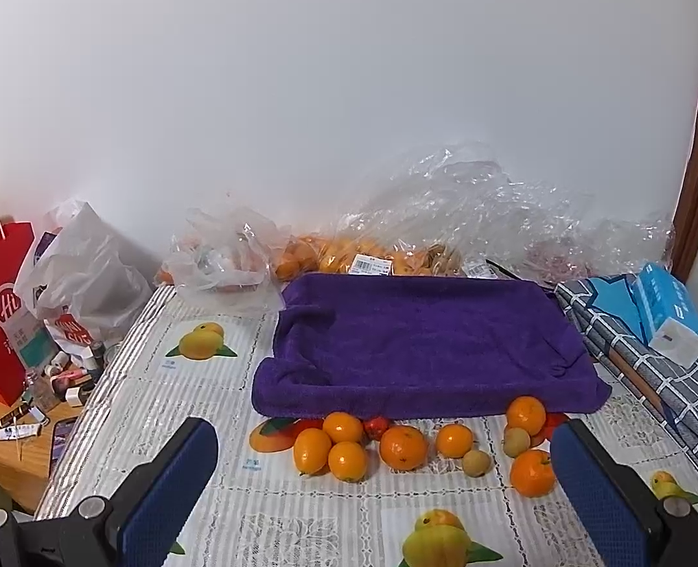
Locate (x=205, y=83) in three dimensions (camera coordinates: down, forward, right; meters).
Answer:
(-0.316, 0.544, -0.231)

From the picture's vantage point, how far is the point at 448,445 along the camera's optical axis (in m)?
0.319

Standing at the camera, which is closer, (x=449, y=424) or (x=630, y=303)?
(x=449, y=424)

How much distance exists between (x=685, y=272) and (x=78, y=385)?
120.9 cm

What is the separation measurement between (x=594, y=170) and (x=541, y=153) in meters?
0.114

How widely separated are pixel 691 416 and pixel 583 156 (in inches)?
18.51

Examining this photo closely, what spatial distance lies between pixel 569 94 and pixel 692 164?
0.324 metres

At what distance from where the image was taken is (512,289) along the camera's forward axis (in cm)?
52.7

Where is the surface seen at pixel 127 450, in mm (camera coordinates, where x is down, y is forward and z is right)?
(155, 317, -218)

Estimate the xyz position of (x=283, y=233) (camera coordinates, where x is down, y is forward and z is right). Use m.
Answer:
(-0.074, 0.582, -0.097)

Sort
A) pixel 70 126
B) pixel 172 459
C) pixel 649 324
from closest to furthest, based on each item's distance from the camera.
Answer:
1. pixel 172 459
2. pixel 649 324
3. pixel 70 126

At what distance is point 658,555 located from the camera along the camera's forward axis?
4.6 centimetres

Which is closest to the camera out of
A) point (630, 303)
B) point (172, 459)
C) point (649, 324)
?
point (172, 459)

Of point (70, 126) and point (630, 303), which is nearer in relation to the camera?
point (630, 303)

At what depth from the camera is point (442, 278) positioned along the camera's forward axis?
53.0cm

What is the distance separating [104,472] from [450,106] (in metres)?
0.647

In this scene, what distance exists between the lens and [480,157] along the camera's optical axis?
0.596 m

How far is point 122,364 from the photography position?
416 mm

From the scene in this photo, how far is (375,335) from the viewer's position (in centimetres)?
47.2

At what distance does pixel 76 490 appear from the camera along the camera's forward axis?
0.875ft

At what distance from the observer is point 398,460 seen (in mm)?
306

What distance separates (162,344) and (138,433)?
0.137 metres

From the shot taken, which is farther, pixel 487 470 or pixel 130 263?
pixel 130 263
